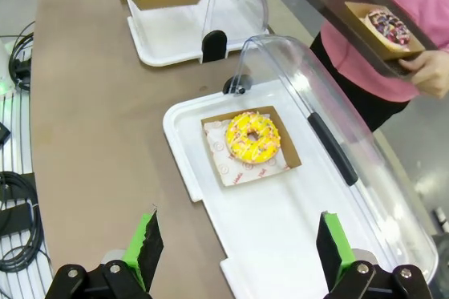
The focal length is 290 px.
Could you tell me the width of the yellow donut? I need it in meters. 0.092 m
